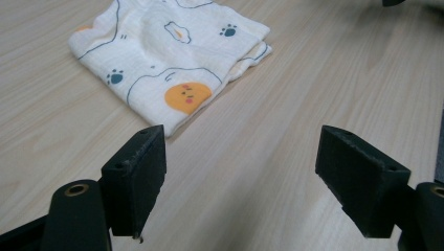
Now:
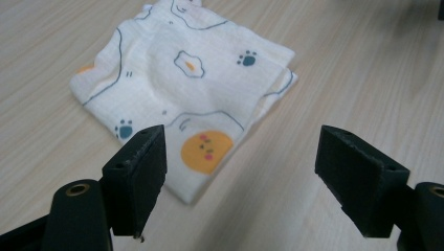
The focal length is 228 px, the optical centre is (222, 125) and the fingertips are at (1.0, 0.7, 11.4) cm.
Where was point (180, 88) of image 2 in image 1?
[168, 47]
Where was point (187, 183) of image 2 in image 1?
[168, 117]
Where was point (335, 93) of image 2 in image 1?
[303, 64]
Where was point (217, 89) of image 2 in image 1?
[200, 50]
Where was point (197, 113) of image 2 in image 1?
[181, 68]
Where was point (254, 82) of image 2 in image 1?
[234, 47]
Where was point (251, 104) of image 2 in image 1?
[229, 61]
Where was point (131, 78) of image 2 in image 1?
[125, 40]
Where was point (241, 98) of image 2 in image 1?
[220, 57]
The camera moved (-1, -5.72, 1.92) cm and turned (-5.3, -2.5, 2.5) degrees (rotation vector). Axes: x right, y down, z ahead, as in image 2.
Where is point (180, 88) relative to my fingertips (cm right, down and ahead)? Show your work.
In image 1: (168, 47)
Lens distortion: small
Corrected for the turn = (168, 47) rotated by (5.3, 2.5, -2.5) degrees = (173, 26)
Shift in y = 26 - 88 = -62 px
Pixels from centre = 26 - 125 = -99 px
Depth = (focal length * move down - pixels from centre * move ahead) / shift = (228 * (-5.72) - (-99) * 1.92) / (-62) = (-1304.16 - (-190.08)) / (-62) = -1114.08 / (-62) = 18.0 cm
Right of the camera = (x - centre x) * depth / focal length = (180 - 222) * 18.0 / 228 = -3.3 cm
Down from the camera = (y - centre y) * depth / focal length = (88 - 125) * 18.0 / 228 = -2.9 cm
From the fingertips = (right, down, depth) - fingertips = (-3.3, -2.9, 18.0) - (1.0, 0.7, 11.4) = (-4.3, -3.6, 6.6) cm
Between the fingers? no
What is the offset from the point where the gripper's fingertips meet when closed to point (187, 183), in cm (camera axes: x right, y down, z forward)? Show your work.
In image 1: (168, 117)
Lens distortion: small
Corrected for the turn = (168, 117) rotated by (5.3, 2.5, -2.5) degrees = (177, 98)
Shift in y = 98 - 183 = -85 px
Pixels from centre = 98 - 125 = -27 px
Depth = (focal length * move down - pixels from centre * move ahead) / shift = (228 * (-5.72) - (-27) * 1.92) / (-85) = (-1304.16 - (-51.84)) / (-85) = -1252.32 / (-85) = 14.7 cm
Right of the camera = (x - centre x) * depth / focal length = (187 - 222) * 14.7 / 228 = -2.3 cm
Down from the camera = (y - centre y) * depth / focal length = (183 - 125) * 14.7 / 228 = 3.7 cm
From the fingertips = (right, down, depth) - fingertips = (-2.3, 3.7, 14.7) - (1.0, 0.7, 11.4) = (-3.3, 3.0, 3.3) cm
Between the fingers? no
